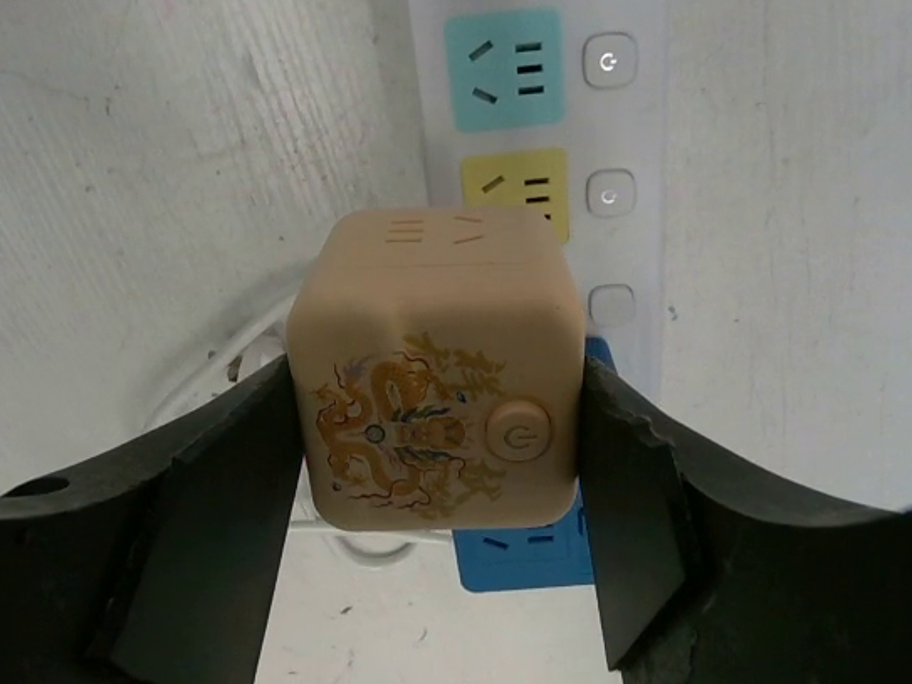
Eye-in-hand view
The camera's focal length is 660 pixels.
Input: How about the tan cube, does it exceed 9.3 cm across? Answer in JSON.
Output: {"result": false}
